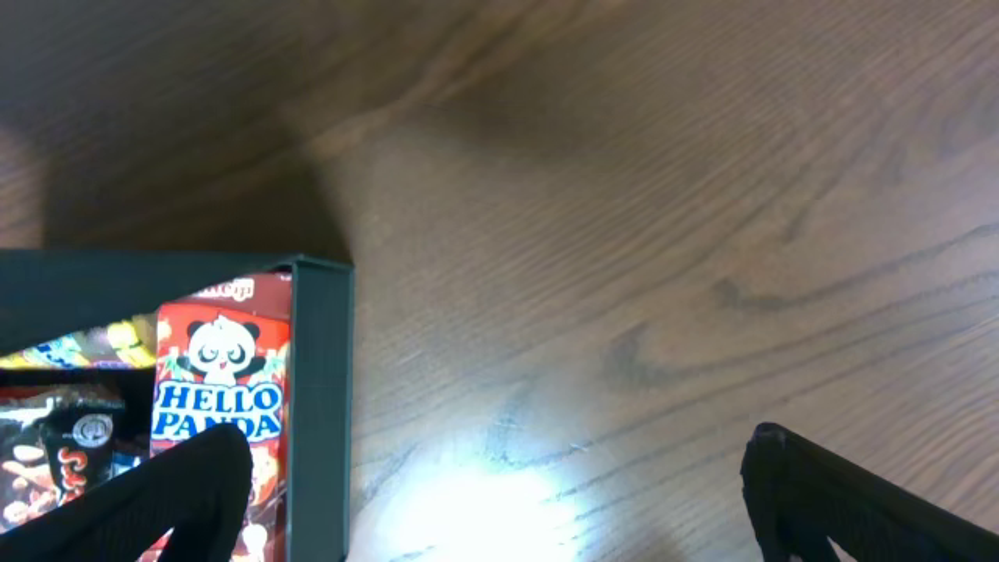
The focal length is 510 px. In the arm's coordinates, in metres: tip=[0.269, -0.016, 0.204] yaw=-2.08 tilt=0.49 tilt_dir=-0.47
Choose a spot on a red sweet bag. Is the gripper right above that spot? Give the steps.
Red sweet bag: pixel (223, 328)
Going straight down, the gripper lands at: (504, 357)
Error right in the picture ≈ -0.127 m
Error up in the picture ≈ 0.020 m
Picture right, in the arm's axes = (cos(yaw), sin(yaw)) = (cos(-2.08), sin(-2.08)) = (-0.487, -0.873)
Picture up, in the arm's axes = (-sin(yaw), cos(yaw)) = (0.873, -0.487)
Move = error right × picture right + error up × picture up = -0.127 × (-0.487, -0.873) + 0.020 × (0.873, -0.487) = (0.079, 0.101) m
Target = tip + move = (0.269, -0.016) + (0.079, 0.101) = (0.348, 0.085) m
Distance to move = √(0.079² + 0.101²) = 0.128 m
Lined up (within 0.02 m)? 0.128 ≥ 0.02, so no
